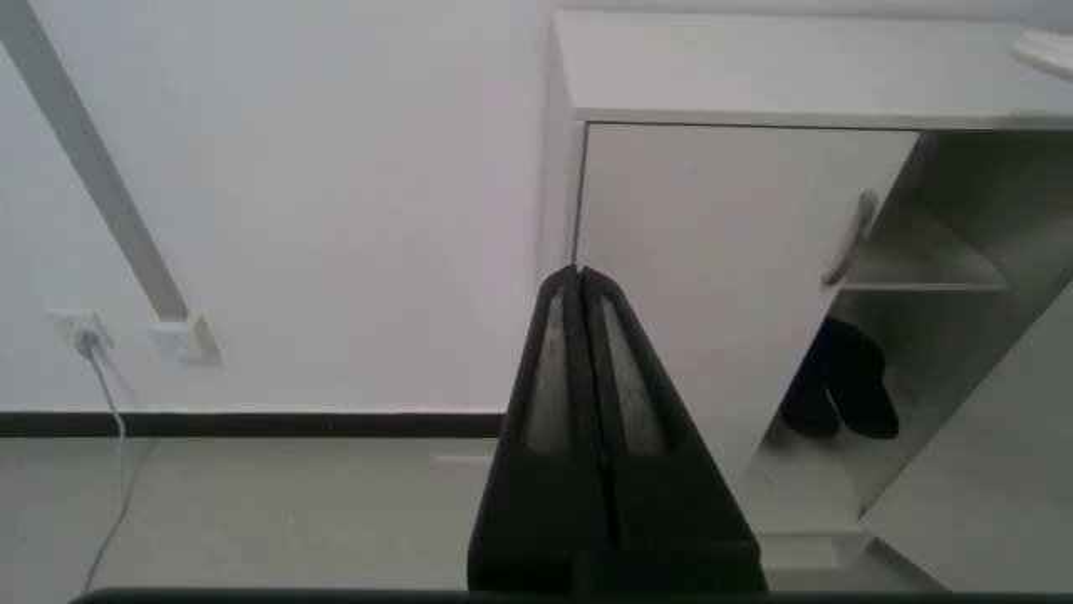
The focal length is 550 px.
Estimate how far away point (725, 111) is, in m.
0.43
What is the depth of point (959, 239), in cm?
74.4
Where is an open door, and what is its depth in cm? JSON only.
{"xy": [990, 479], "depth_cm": 73.7}
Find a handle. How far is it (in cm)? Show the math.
Position in the image: (860, 234)
Opposite edges: (832, 286), (874, 193)
Size in pixels = sqrt((874 - 832)**2 + (286 - 193)**2) = 102 px
True size ~ 10.1 cm
Distance from the camera = focal length * true size / size in pixels = 550 * 10.1 / 102 = 54.5 cm
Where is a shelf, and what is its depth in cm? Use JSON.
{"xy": [914, 267], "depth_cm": 68.8}
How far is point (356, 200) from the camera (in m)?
0.83
